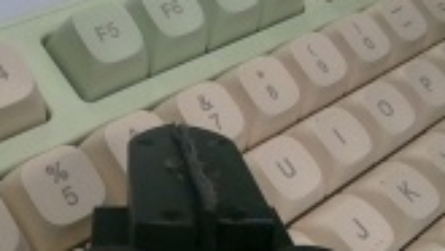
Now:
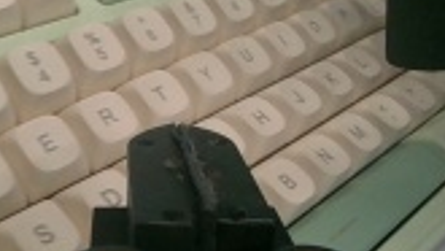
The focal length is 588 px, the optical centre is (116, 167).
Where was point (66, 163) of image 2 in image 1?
out of view
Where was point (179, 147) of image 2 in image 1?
on the gripper
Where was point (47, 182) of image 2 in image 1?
out of view
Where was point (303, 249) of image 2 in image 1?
on the gripper
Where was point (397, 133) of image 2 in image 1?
out of view
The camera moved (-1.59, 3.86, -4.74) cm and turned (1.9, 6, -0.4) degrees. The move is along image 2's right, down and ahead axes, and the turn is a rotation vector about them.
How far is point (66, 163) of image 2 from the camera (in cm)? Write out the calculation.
In image 1: out of view, so can't triangulate
Depth by eye: about 13.5 cm
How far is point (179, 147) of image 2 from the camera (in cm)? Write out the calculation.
In image 1: it moves with the camera, so can't triangulate
Depth by eye: about 9.6 cm
